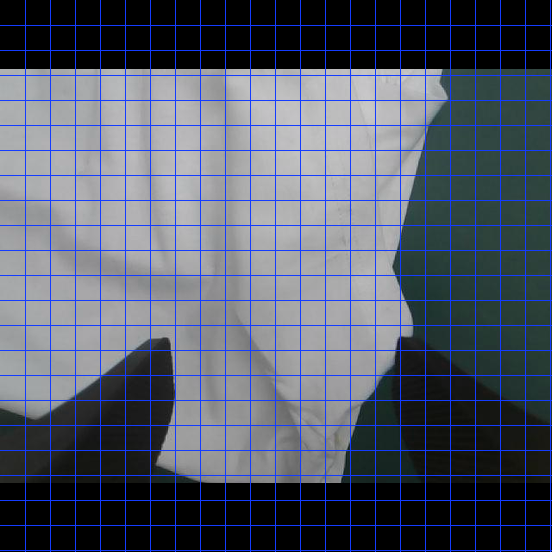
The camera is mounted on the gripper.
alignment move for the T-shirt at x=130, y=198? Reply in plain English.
Slide 3.4 in to the left and 0.7 in up.
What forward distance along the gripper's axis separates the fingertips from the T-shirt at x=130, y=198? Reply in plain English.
5.5 in more.
